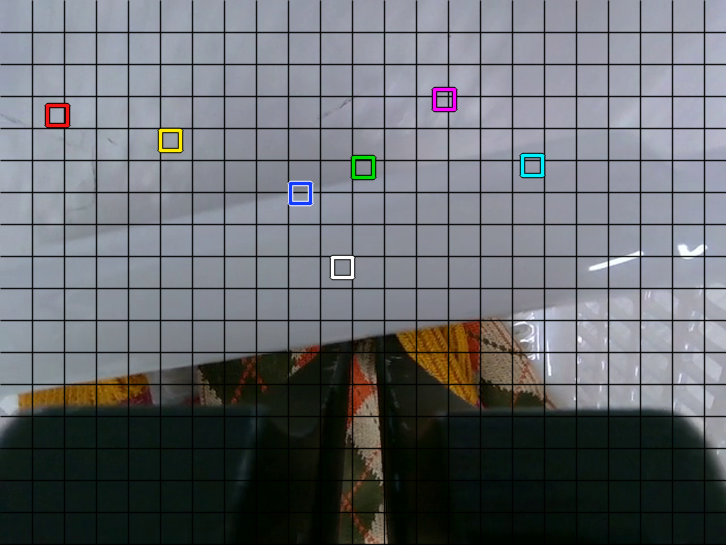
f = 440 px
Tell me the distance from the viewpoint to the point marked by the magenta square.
Roughly 12.4 cm.

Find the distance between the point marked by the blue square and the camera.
Approximately 14.4 cm.

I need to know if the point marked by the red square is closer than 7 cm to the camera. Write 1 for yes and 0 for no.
0

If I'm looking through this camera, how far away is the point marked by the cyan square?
It's roughly 13.6 cm from the lens.

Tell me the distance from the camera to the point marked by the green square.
13.5 cm.

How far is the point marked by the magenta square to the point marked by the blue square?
The distance is about 5.3 cm.

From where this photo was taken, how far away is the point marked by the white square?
Depth: 13.8 cm.

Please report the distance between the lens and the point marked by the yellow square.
Its depth is about 13.2 cm.

